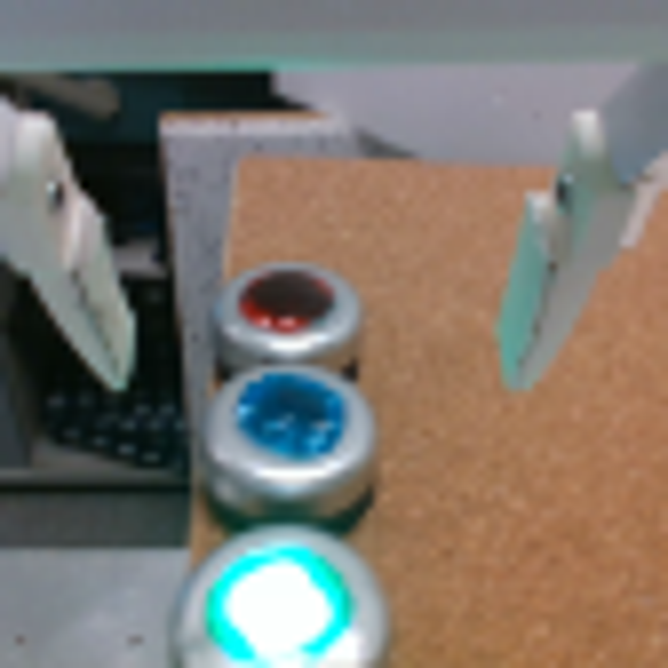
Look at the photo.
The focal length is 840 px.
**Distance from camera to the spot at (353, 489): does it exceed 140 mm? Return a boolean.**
True

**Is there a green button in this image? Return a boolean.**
True

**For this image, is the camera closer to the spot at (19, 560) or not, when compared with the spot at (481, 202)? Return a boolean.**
False

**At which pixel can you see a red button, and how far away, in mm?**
(282, 306), 372 mm

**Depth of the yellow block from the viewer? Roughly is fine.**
I don't see a yellow block.

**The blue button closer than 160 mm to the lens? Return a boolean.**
False

